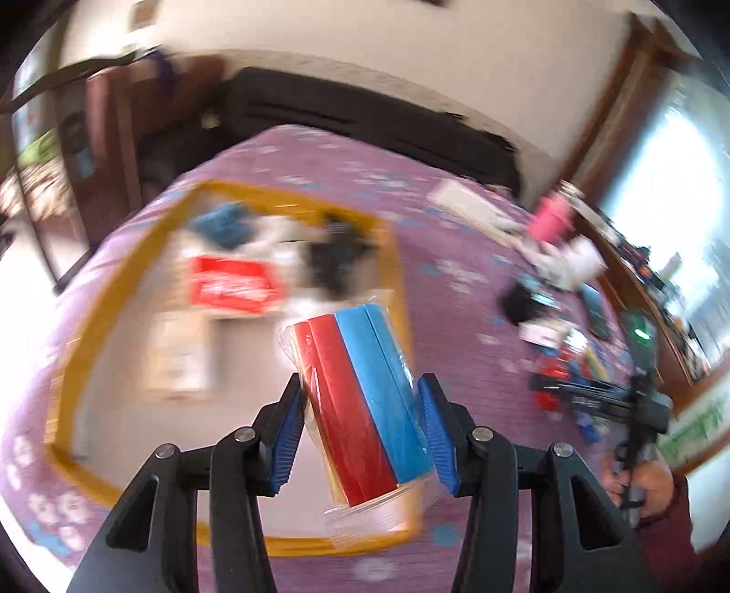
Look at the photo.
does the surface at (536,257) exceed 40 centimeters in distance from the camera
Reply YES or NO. YES
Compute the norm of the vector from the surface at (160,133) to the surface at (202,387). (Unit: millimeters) Best guess: 1438 millimeters.
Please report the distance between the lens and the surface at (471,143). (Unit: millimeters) I'd estimate 1338 millimeters.
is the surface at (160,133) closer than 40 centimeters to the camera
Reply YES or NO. NO
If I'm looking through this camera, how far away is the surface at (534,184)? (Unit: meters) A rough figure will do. Roughly 1.62 meters from the viewpoint.
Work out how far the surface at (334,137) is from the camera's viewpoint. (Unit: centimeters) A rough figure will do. Looks like 62 centimeters.
